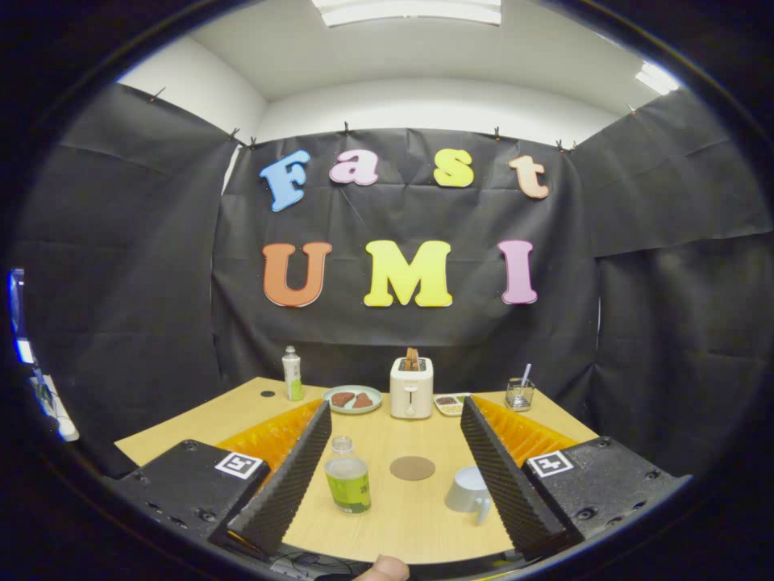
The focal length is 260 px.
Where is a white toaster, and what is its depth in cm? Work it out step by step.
Location: (411, 389)
Opposite edges: (389, 388), (433, 388)
Size in the image = 433 - 389 = 44 px
Physical size: about 12.5 cm
Distance = focal length * physical size / size in the image = 260 * 12.5 / 44 = 73.9 cm
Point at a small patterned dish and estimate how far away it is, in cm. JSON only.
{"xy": [451, 403], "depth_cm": 76.7}
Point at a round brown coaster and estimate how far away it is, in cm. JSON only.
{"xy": [412, 469], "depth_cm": 42.5}
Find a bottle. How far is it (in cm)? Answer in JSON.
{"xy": [347, 474], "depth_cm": 25.7}
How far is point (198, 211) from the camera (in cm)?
91.0
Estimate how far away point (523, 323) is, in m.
0.97
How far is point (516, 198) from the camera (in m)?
1.01
